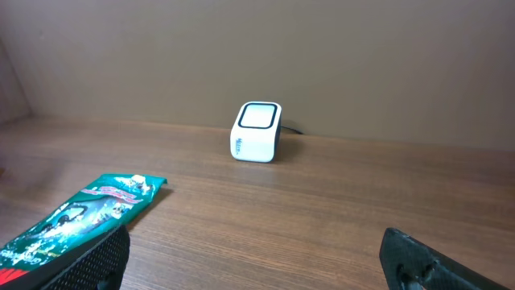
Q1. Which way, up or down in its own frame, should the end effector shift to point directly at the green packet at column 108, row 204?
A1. Down

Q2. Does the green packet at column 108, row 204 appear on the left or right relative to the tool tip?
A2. Left

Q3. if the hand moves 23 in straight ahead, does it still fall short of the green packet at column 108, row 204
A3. No

